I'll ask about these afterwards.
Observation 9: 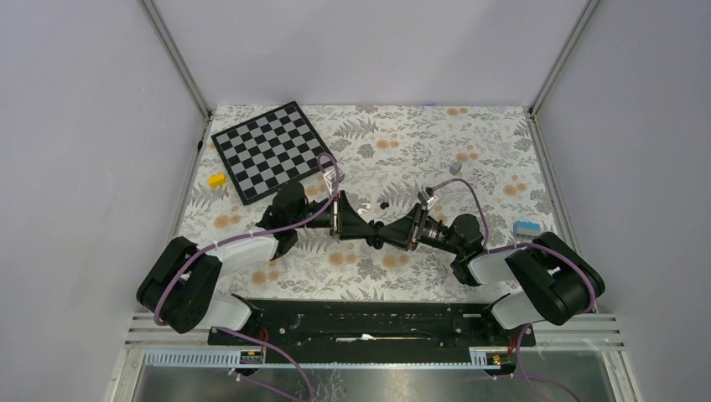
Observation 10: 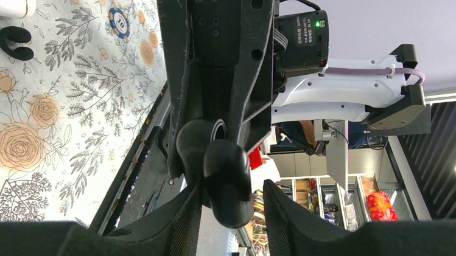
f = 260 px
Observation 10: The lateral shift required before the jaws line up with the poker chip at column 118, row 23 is 16.3 centimetres left.
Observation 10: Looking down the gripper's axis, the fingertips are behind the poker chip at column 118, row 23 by 28.2 centimetres.
